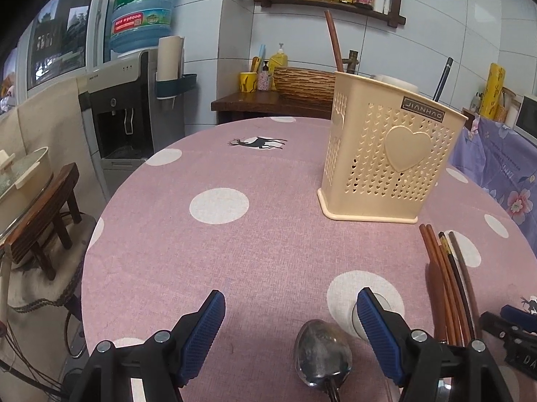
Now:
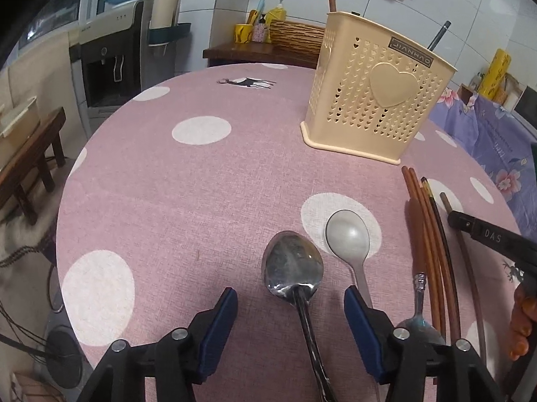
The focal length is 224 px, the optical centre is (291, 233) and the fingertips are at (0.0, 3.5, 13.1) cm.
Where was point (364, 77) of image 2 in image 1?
[379, 144]
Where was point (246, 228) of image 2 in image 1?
[276, 319]
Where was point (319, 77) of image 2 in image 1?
[334, 147]
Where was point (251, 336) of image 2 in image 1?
out of view
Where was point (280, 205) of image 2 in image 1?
[306, 291]
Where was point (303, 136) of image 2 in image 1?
[321, 207]
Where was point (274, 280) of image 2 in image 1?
[306, 371]
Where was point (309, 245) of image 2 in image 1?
[336, 331]
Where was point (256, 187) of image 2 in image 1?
[281, 273]
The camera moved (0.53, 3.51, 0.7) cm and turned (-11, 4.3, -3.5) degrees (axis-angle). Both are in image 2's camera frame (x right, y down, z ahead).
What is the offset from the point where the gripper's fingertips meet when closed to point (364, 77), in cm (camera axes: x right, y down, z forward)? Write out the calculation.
Same point in image 1: (379, 144)
Lens distortion: too large to triangulate
Depth ≈ 16.6 cm
Right of the camera ≈ 7.0 cm
Down from the camera ≈ -14.9 cm
From the fingertips = (right, down, depth) − fingertips = (7.0, -14.9, 16.6) − (0.0, 3.5, 13.1) = (7.0, -18.4, 3.5) cm
Would closing now pinch that exact spot? no
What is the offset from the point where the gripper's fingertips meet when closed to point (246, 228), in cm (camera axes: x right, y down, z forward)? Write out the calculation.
Same point in image 1: (276, 319)
Lens distortion: too large to triangulate
Depth ≈ 15.6 cm
Right of the camera = (x − centre x) × depth ÷ focal length = (246 − 291) × 15.6 ÷ 224 = -3.1 cm
Down from the camera = (y − centre y) × depth ÷ focal length = (228 − 233) × 15.6 ÷ 224 = -0.3 cm
From the fingertips = (right, down, depth) − fingertips = (-3.1, -0.3, 15.6) − (0.0, 3.5, 13.1) = (-3.1, -3.8, 2.5) cm
Would closing now pinch that exact spot? no
